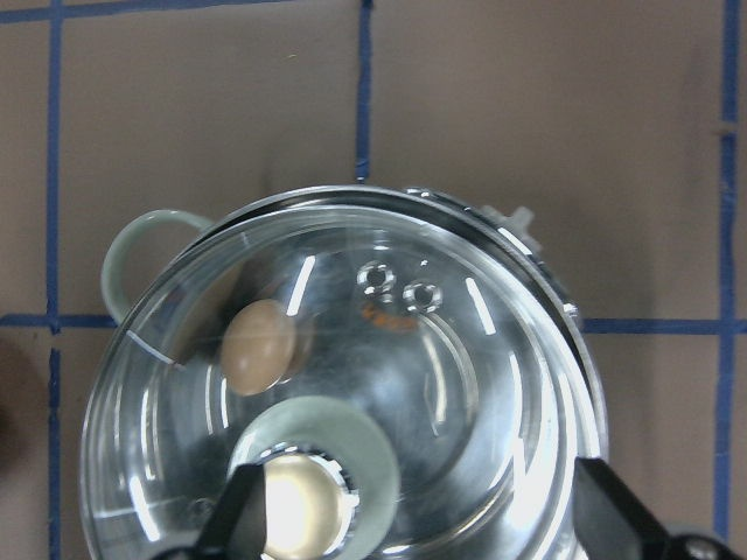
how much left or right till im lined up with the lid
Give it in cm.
Left: 2.0 cm.
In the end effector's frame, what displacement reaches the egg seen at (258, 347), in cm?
Left: 8.2 cm, up: 0.5 cm, forward: 15.9 cm.
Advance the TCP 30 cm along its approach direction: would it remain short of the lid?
No.
